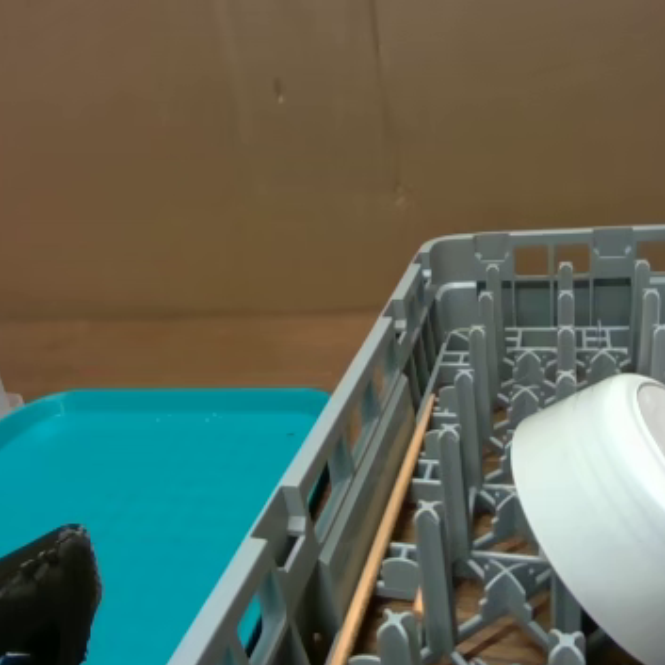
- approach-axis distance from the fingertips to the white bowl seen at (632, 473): 0.091 meters
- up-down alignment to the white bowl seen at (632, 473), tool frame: down by 0.052 meters
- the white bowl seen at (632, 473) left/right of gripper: right
